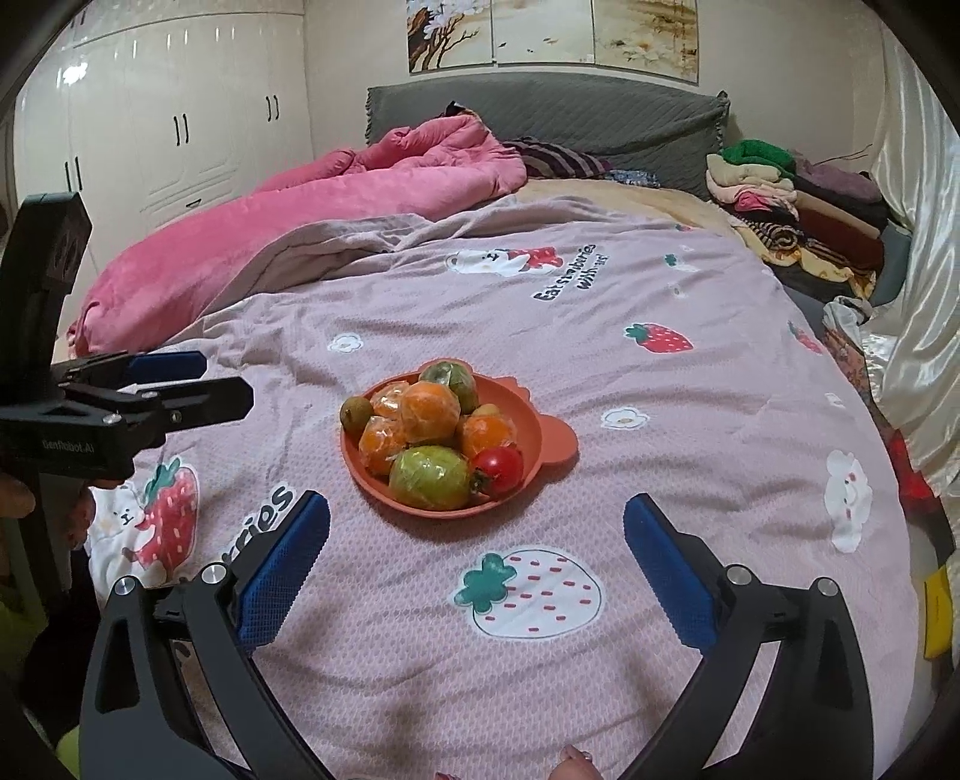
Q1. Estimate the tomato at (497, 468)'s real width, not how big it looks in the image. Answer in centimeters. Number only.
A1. 2.8

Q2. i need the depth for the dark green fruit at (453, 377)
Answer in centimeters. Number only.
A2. 25.5

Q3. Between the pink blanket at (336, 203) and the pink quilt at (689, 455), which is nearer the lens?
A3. pink quilt

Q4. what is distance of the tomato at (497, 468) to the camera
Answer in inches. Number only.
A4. 7.6

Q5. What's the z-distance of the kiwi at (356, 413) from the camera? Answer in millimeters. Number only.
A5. 246

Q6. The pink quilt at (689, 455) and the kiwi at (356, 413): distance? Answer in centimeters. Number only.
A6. 23.1

